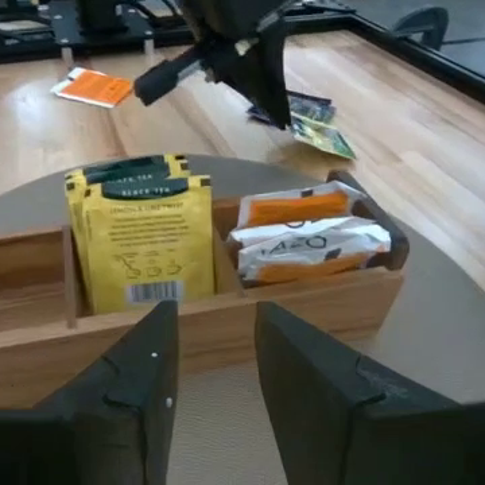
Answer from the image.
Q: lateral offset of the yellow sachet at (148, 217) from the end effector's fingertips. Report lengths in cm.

It comes to 2.6 centimeters left.

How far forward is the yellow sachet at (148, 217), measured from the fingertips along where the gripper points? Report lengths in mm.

117 millimeters.

